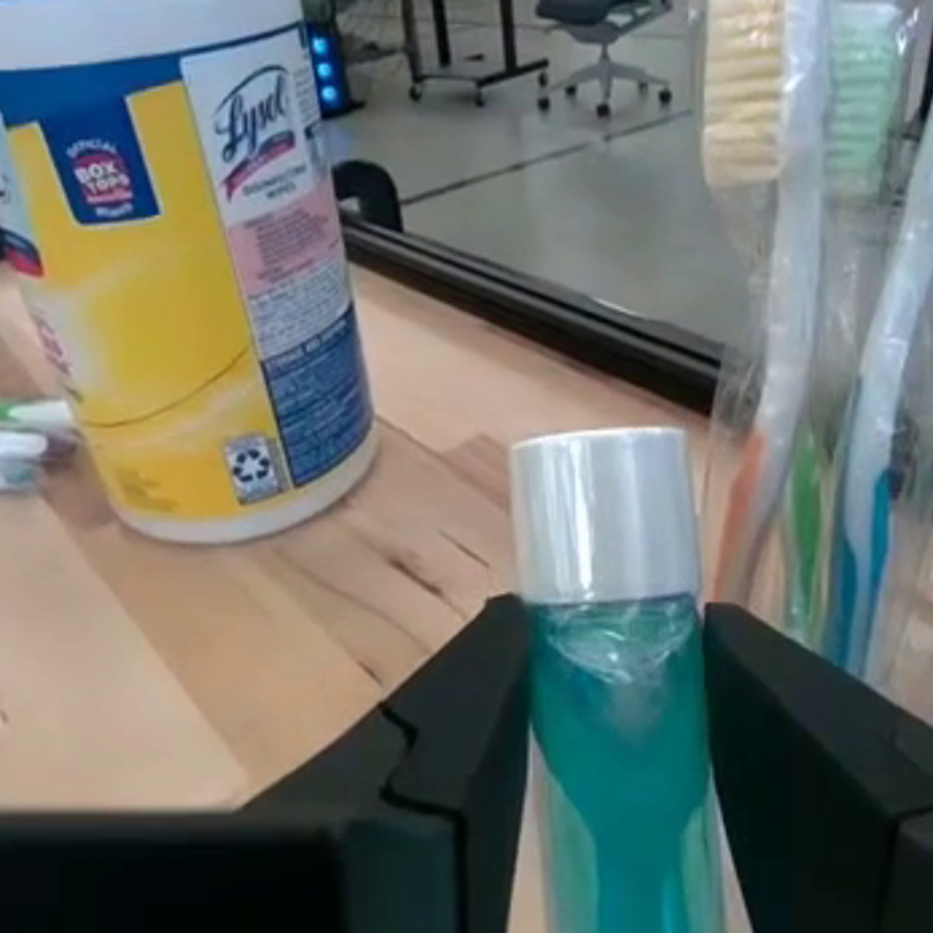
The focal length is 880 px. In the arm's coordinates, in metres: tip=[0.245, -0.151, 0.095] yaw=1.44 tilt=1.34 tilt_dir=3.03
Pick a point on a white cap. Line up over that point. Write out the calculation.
White cap: at (606, 533)
Going straight down, the gripper lands at: (616, 636)
Gap right in the image ≈ -0.001 m
Gap up in the image ≈ 0.000 m
Image right, in the arm's axes = (cos(yaw), sin(yaw)) = (cos(1.44), sin(1.44)) = (0.130, 0.991)
Image up, in the arm's axes = (-sin(yaw), cos(yaw)) = (-0.991, 0.130)
Move = gap right × image right + gap up × image up = -0.001 × (0.130, 0.991) + 0.000 × (-0.991, 0.130) = (0.000, -0.001) m
New position = tip + move = (0.245, -0.151) + (0.000, -0.001) = (0.245, -0.152) m
Length of the move = √(0.000² + (-0.001)²) = 0.001 m
Lined up before moving (within 0.02 m)? 0.001 < 0.02, so yes
